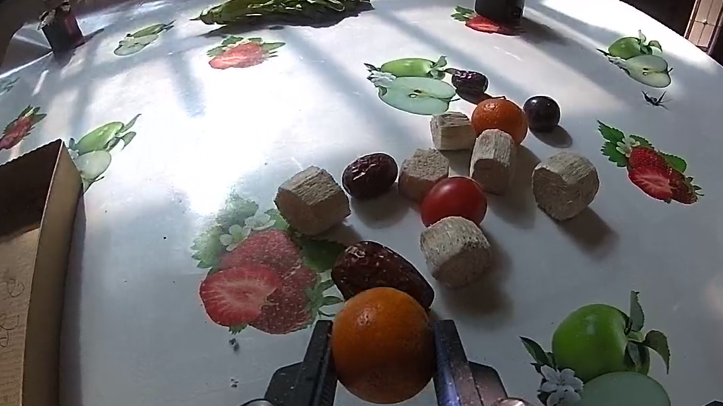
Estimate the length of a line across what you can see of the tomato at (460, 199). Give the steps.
Physical span ≈ 3.2 cm
Endpoints: (419, 202), (486, 198)
Span in the image = √((486 - 419)² + (202 - 198)²) = 67 px
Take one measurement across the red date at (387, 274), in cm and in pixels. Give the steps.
Physical span ≈ 3.9 cm
Endpoints: (333, 267), (425, 279)
Span in the image = √((425 - 333)² + (279 - 267)²) = 93 px
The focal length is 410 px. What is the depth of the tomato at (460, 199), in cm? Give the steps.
Depth = focal length · physical span / span in the image = 410 · 3.2 / 67 = 19.6 cm
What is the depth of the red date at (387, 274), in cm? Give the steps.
Depth = focal length · physical span / span in the image = 410 · 3.9 / 93 = 17.2 cm
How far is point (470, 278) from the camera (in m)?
0.180
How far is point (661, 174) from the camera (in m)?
0.241
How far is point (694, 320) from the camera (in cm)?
16.7
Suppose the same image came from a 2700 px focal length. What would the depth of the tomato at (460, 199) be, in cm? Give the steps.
Depth = focal length · physical span / span in the image = 2700 · 3.2 / 67 = 129.0 cm
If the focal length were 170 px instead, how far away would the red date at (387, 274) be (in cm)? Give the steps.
Depth = focal length · physical span / span in the image = 170 · 3.9 / 93 = 7.1 cm
